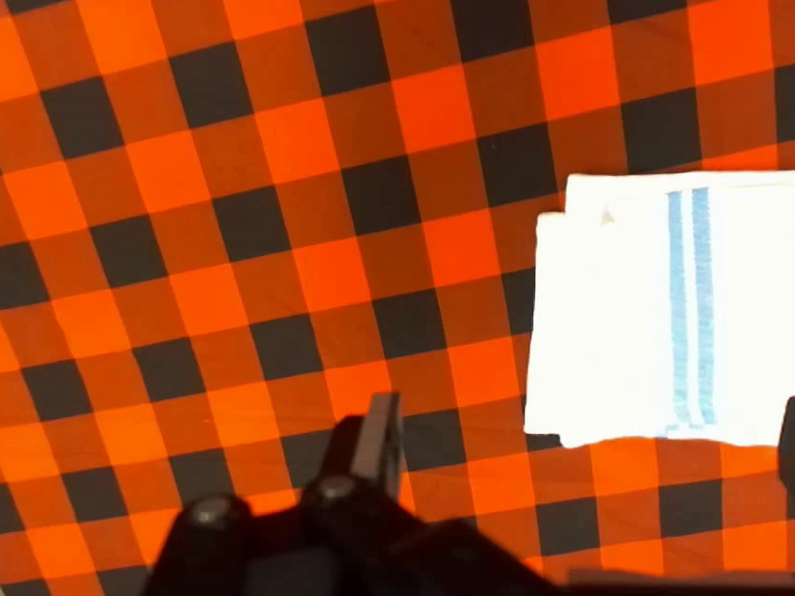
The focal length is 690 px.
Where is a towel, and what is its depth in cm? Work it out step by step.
Position in the image: (697, 262)
Edges: (691, 172), (692, 437)
Apparent span = √((692 - 691)² + (437 - 172)²) = 265 px
Real span ≈ 15.7 cm
Distance = focal length · real span / apparent span = 690 · 15.7 / 265 = 40.9 cm
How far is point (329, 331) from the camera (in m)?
0.437
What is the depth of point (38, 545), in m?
0.508
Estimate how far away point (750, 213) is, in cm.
37.3
